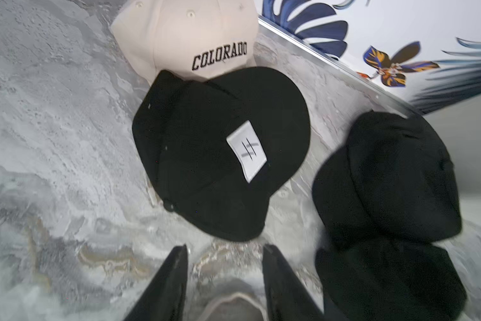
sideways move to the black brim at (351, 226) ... Right 187 mm.
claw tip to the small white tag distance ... 144 mm.
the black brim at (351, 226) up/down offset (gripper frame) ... Down 169 mm.
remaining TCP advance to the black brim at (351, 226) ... 168 mm.
